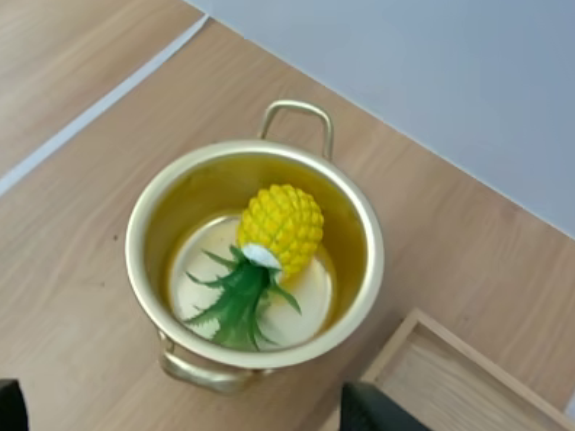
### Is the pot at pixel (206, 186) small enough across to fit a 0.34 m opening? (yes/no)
Yes

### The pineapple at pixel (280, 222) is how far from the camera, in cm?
38.6

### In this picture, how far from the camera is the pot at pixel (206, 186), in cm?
41.4

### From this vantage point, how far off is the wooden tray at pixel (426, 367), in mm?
393

